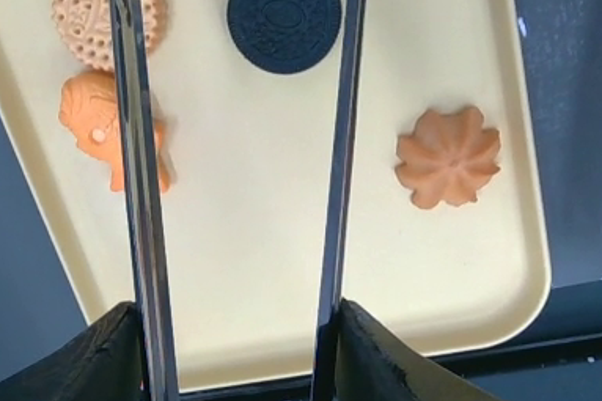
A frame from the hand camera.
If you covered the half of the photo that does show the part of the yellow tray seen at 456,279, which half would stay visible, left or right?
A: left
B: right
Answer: A
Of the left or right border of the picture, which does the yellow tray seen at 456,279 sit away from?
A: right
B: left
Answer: B
